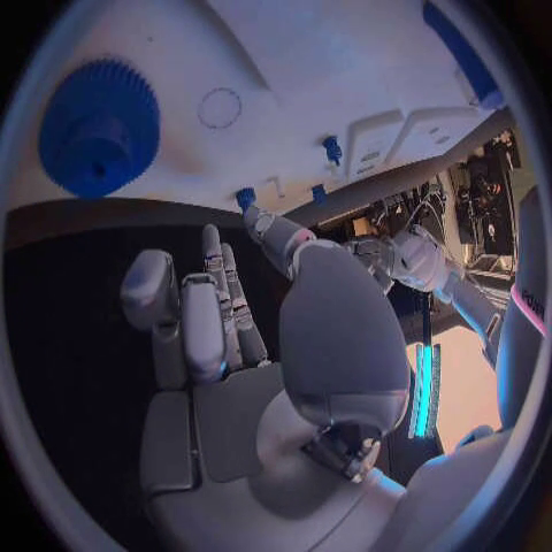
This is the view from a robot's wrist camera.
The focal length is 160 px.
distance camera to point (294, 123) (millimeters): 89
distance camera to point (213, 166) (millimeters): 105
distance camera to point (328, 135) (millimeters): 109
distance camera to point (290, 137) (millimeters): 103
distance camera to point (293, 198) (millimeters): 248
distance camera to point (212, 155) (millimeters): 94
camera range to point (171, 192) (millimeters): 110
